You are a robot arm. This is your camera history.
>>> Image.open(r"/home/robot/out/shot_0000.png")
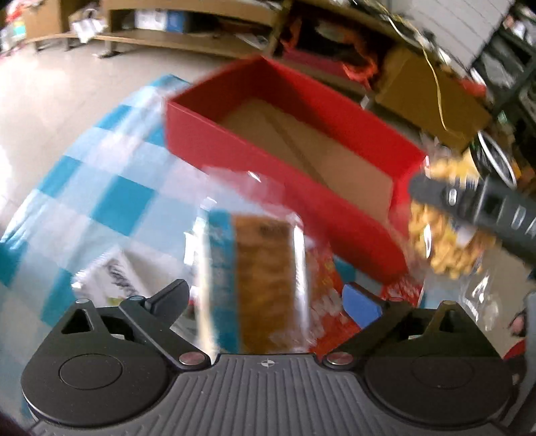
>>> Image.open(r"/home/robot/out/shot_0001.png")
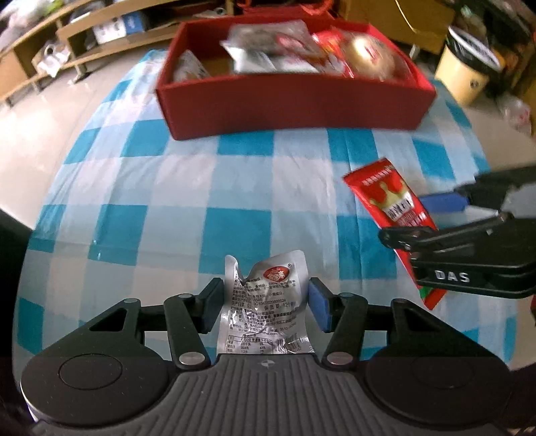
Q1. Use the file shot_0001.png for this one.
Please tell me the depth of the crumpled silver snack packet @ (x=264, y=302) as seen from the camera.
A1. 14.3 centimeters.

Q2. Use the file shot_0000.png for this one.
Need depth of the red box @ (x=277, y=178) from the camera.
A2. 20.5 centimeters.

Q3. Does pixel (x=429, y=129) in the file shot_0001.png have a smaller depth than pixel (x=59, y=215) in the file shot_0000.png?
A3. Nope.

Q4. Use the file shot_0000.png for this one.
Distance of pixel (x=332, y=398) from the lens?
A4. 4.5 centimeters.

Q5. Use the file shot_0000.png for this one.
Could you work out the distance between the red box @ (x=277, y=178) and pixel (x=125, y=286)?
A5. 14.9 centimeters.

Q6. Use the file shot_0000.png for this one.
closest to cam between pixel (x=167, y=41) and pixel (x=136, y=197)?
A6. Pixel (x=136, y=197).

